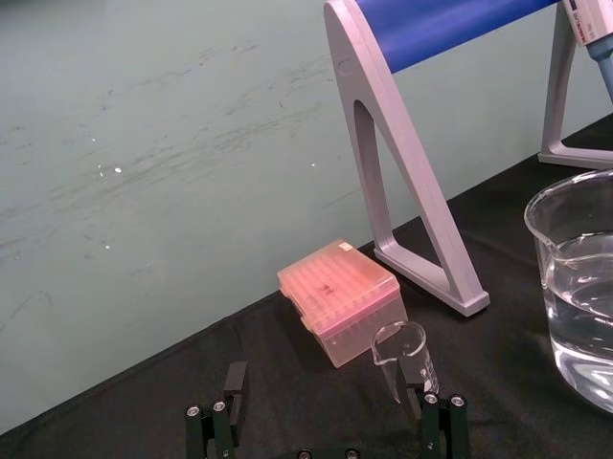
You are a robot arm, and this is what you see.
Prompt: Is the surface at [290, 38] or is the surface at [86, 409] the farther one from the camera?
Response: The surface at [290, 38] is further.

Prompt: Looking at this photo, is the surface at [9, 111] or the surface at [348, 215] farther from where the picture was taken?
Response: The surface at [348, 215] is the more distant one.

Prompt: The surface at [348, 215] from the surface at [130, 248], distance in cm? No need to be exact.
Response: Straight line: 39cm.

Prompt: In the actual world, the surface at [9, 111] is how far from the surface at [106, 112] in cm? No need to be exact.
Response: It comes to 12cm.

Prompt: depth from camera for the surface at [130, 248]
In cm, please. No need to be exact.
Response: Its depth is about 63cm.

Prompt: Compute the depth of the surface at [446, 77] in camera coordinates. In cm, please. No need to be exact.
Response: It's 72cm away.

